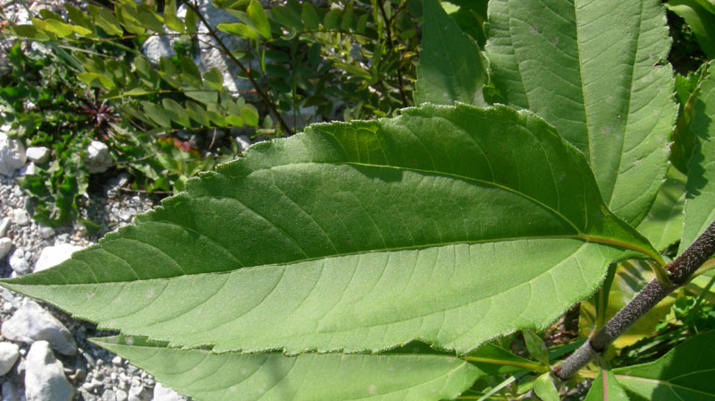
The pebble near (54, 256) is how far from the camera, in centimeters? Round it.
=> Relative to the camera, the pebble near (54, 256) sits at a depth of 31 centimeters.
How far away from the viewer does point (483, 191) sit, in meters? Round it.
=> The range from the camera to point (483, 191) is 0.16 meters.
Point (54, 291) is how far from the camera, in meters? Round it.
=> From where the picture was taken, point (54, 291) is about 0.16 meters away.
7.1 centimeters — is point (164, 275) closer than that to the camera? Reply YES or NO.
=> NO
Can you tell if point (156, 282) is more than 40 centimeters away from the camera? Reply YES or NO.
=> NO
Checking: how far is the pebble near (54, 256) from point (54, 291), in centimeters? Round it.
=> Measured in 3D, the distance from the pebble near (54, 256) to point (54, 291) is 16 centimeters.
